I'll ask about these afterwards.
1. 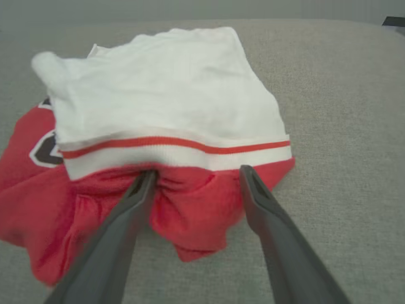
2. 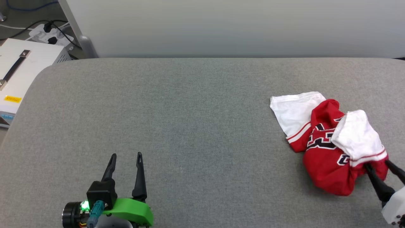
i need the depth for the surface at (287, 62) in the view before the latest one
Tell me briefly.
23.6 centimetres.

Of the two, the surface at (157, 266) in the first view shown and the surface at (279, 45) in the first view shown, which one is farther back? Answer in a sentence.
The surface at (279, 45) in the first view shown is further.

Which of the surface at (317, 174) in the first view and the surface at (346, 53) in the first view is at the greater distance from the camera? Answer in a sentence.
That would be the surface at (346, 53) in the first view.

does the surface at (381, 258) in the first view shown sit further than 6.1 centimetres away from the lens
Yes.

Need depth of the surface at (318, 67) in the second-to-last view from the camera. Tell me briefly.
Close to 23.2 centimetres.

